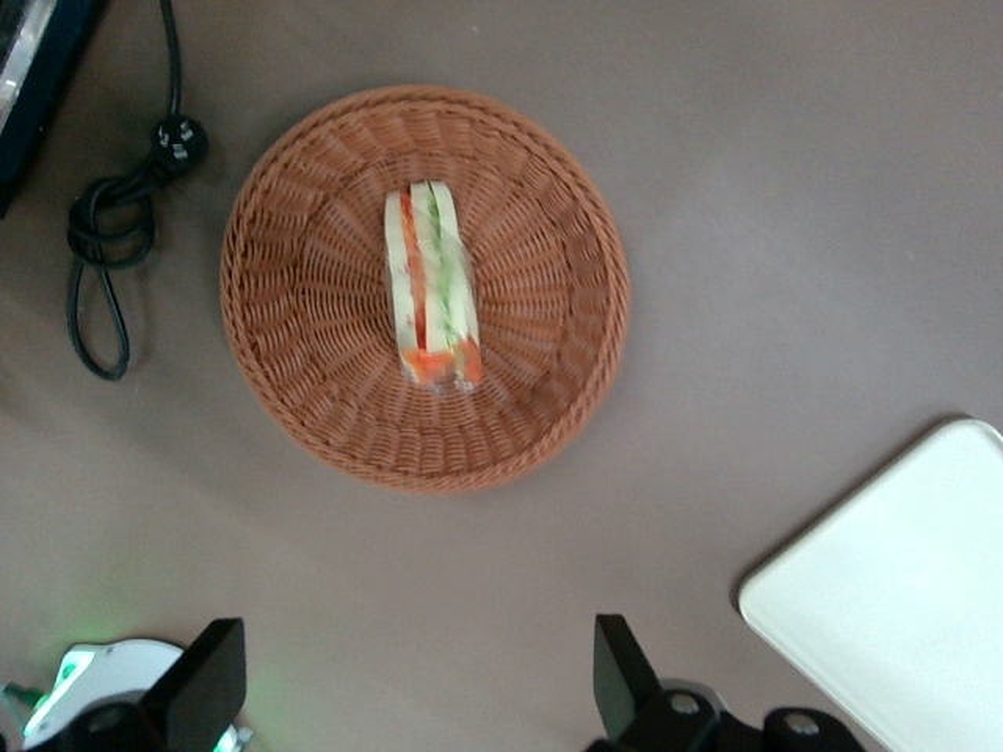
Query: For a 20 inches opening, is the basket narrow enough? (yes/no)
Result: Yes.
